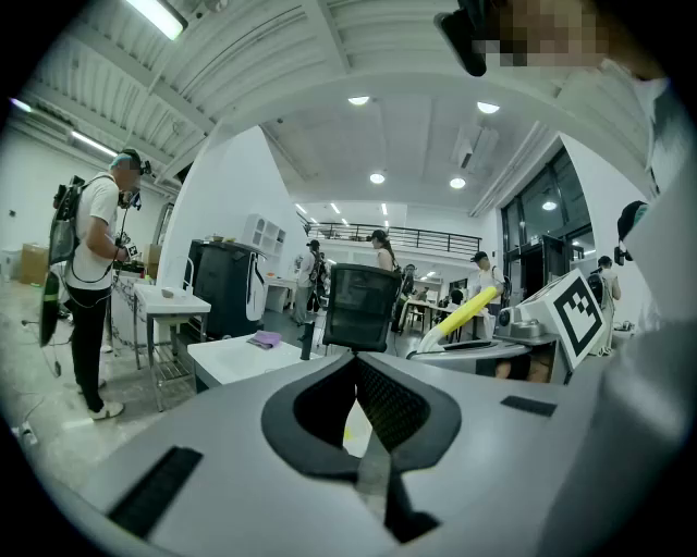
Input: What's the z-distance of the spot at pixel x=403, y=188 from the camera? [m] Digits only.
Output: 5.804
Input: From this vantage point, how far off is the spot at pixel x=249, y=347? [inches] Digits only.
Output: 25.4
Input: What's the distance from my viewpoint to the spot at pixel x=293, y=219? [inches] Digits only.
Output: 162.7
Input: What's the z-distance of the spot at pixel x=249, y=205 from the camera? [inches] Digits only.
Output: 105.5
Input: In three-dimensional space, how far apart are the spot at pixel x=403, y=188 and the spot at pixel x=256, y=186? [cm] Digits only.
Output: 521.4
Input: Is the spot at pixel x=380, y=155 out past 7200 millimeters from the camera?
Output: no
